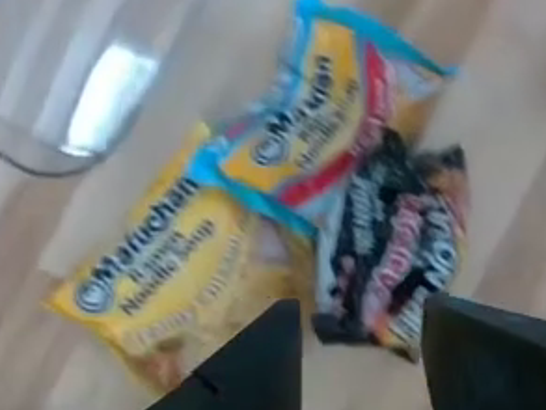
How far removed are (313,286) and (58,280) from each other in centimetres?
15.3

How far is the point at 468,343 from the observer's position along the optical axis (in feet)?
0.27

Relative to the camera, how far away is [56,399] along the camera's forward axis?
367mm

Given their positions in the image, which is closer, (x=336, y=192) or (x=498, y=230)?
(x=336, y=192)

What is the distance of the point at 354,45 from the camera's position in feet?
1.14

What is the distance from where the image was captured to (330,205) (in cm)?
35.0

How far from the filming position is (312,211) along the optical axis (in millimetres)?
354

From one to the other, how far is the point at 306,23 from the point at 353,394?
0.24 metres

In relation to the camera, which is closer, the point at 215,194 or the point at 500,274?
the point at 215,194

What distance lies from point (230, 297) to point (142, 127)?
11.8cm

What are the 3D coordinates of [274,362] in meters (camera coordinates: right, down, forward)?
(0.000, 0.020, 0.077)

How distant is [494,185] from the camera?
1.348 feet

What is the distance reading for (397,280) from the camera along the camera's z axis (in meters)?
0.34

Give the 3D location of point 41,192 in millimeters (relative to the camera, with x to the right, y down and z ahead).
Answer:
(-137, -7, 366)

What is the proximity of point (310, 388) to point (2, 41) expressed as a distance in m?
0.28

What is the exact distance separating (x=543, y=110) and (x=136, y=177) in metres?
0.28

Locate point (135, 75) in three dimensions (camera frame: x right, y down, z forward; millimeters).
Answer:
(-83, -79, 374)

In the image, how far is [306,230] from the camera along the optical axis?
0.36 m

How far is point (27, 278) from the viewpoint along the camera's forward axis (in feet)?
1.20

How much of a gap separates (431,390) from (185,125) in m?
0.30
